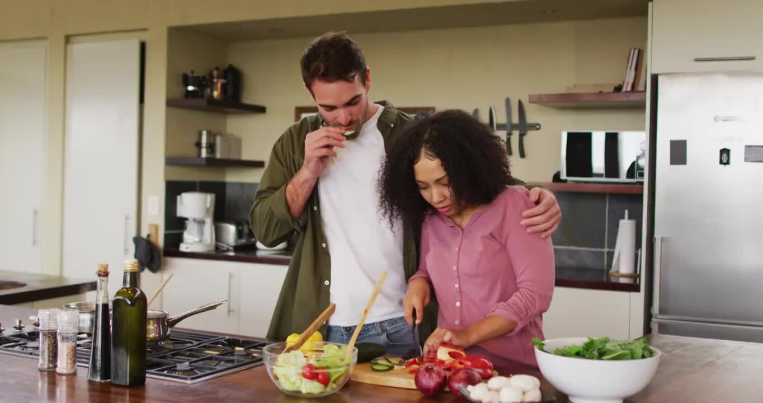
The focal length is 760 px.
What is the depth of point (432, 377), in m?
1.565
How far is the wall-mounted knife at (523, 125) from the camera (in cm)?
429.7
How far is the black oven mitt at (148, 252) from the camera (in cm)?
464.8
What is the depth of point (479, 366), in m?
1.618
